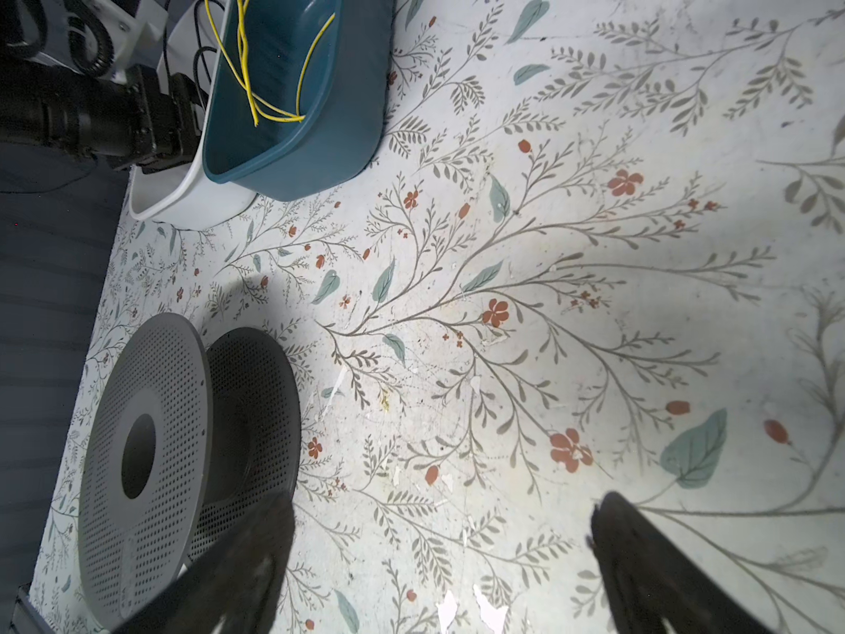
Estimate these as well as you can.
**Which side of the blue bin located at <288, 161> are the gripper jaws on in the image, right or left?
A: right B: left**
A

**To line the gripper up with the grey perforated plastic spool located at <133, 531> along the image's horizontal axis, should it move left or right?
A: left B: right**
A

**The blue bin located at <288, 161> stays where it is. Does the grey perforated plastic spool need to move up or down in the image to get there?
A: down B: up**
B

